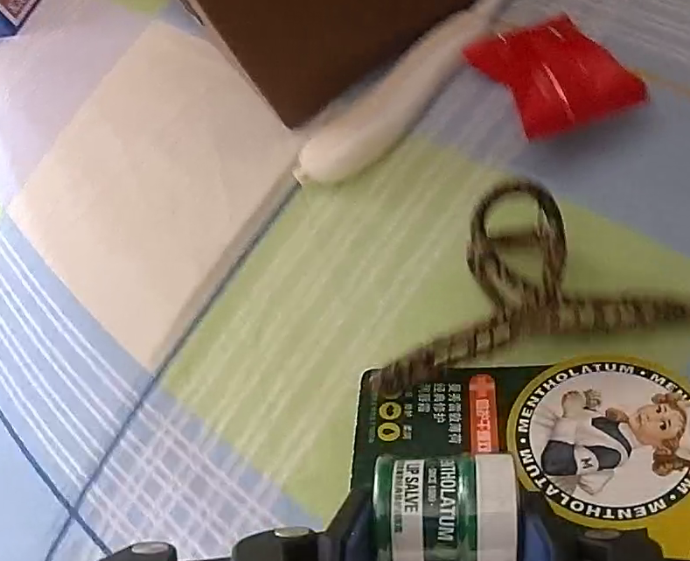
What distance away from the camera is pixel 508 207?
0.791 feet

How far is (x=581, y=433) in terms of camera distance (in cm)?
17.1

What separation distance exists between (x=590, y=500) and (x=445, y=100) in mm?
181

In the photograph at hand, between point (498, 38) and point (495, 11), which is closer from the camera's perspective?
point (498, 38)

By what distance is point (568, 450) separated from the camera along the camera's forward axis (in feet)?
0.552

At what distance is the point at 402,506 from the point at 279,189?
0.178 m

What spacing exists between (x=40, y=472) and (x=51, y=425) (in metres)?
0.022

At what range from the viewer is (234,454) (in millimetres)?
243

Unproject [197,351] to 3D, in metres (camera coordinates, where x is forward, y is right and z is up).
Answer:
(0.267, -0.062, -0.028)

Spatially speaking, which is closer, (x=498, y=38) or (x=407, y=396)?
(x=407, y=396)

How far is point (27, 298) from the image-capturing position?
31.9cm

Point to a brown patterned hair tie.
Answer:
(542, 288)

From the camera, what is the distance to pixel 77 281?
30.9 centimetres

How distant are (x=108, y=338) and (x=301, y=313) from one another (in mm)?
98

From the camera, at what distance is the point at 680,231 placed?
0.212m

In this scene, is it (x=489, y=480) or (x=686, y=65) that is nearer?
(x=489, y=480)

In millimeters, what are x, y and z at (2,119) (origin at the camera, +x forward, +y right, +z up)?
(400, -241, 115)

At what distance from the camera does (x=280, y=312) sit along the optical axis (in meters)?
0.260
